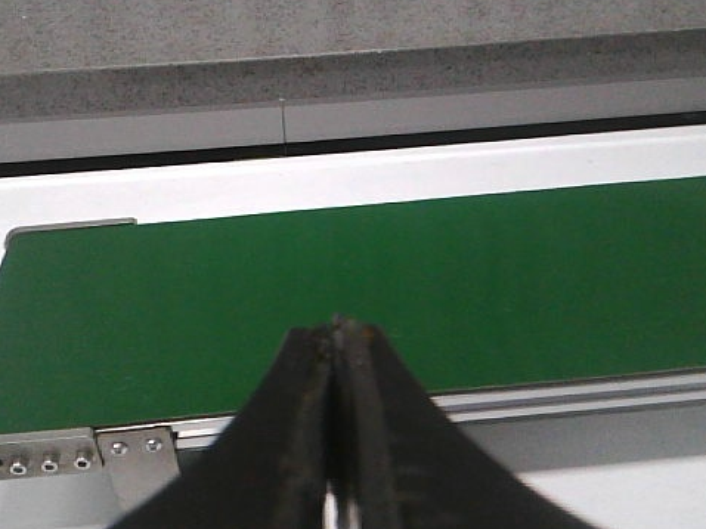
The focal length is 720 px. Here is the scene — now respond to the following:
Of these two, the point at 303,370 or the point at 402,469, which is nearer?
the point at 402,469

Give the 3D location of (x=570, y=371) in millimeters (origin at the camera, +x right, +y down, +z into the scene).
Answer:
(104, 50, 356)

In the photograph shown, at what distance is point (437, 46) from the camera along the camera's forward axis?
601mm

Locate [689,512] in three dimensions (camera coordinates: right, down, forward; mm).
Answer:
(167, 122, 382)

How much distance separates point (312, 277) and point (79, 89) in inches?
11.74

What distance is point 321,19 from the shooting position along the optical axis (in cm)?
57.9

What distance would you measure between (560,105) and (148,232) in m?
0.392

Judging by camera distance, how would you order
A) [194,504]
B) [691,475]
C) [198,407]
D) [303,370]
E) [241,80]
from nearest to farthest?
[194,504] < [303,370] < [198,407] < [691,475] < [241,80]

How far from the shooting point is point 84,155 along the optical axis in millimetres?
612

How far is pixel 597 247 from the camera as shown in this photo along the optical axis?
0.430 m

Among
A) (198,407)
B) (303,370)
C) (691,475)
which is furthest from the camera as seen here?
(691,475)

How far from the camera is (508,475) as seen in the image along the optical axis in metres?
0.078

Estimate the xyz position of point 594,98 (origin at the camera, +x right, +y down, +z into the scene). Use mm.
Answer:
(215, -148, 647)

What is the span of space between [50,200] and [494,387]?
40.2cm

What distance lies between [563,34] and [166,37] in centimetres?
33.3

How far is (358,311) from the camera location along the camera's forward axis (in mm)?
391

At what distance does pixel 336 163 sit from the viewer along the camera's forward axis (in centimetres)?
63.3

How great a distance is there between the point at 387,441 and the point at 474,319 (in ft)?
1.004

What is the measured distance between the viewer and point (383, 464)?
0.079 metres

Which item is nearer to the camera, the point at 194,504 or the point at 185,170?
the point at 194,504

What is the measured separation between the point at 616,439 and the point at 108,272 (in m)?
0.299

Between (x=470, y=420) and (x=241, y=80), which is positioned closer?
(x=470, y=420)

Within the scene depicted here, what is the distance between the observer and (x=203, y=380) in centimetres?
35.6
